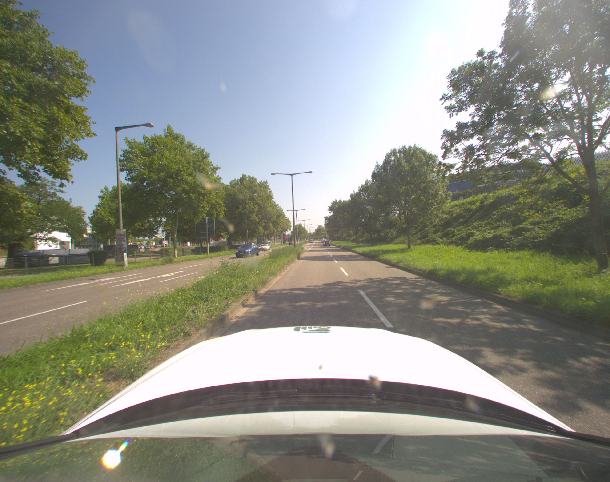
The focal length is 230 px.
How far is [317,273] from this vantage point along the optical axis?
418 inches

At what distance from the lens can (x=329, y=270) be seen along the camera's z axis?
1149 cm

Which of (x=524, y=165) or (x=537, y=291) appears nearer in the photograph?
(x=537, y=291)

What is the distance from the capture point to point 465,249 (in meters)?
15.3

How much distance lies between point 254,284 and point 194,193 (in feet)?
57.9

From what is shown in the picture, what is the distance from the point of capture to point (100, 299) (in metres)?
6.59

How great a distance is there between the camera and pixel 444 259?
11.7m

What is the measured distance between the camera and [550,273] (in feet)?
23.9

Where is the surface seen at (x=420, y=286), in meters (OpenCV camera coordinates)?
(3.54, 1.47, 7.27)

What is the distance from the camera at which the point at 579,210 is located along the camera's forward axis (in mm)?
11064

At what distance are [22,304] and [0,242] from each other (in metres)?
27.6

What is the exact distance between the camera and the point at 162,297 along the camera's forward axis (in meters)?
4.96

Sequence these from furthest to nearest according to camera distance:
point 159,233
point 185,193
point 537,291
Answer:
point 159,233, point 185,193, point 537,291

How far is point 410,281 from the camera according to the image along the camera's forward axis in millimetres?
8095

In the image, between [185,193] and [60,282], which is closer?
[60,282]

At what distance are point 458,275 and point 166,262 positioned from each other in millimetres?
20646

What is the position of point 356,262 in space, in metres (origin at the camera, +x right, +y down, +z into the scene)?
(3.26, 1.53, 15.77)

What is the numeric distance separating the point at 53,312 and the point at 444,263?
12.9 metres

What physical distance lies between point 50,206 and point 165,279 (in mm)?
24539

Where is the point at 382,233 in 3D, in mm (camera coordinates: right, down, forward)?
(13086, -1165, 40924)

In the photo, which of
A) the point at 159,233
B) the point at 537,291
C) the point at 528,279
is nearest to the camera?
the point at 537,291

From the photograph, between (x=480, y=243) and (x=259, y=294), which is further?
(x=480, y=243)

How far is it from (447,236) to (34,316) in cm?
2539
